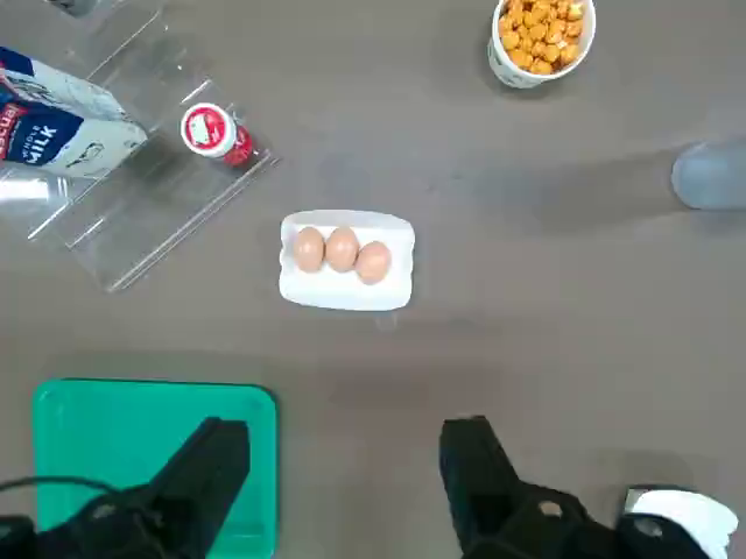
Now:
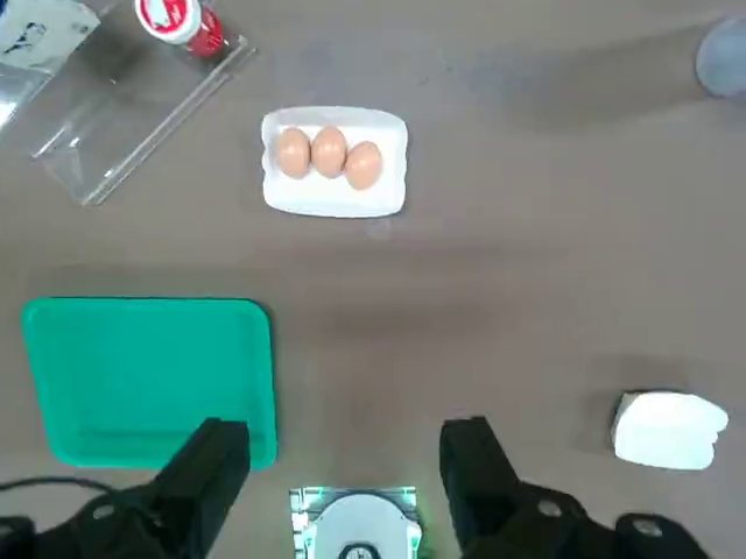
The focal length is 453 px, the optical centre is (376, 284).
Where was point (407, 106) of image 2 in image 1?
[415, 209]
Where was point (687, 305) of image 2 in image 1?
[684, 400]
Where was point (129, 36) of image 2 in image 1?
[169, 148]
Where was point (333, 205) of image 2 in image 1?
[344, 298]
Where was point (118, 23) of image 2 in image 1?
[161, 138]
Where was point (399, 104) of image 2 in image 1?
[407, 207]
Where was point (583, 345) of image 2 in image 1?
[585, 438]
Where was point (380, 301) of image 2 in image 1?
[386, 390]
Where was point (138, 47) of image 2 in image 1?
[175, 156]
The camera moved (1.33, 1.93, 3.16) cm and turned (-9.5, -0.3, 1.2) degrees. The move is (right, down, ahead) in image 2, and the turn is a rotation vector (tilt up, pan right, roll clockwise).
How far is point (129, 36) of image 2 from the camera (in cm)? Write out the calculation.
Match in image 1: (169, 148)
Lens distortion: small
Without the rotation = (169, 148) rotated by (9.5, 0.3, -1.2) degrees = (154, 66)
Parallax in y = 66 - 36 = 30 px
Pixels from centre = 66 - 284 = -218 px
Depth = (focal length × move down - pixels from centre × move ahead) / parallax = (453 × 1.93 - (-218) × 3.16) / 30 = (874.29 - (-688.88)) / 30 = 1563.17 / 30 = 52.1 cm
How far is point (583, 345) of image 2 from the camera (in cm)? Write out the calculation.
Match in image 1: (585, 438)
Lens distortion: small
Without the rotation = (585, 438) rotated by (9.5, 0.3, -1.2) degrees = (582, 354)
Parallax in y = 354 - 345 = 9 px, too small to triangulate
Estimated depth ≈ 63.5 cm
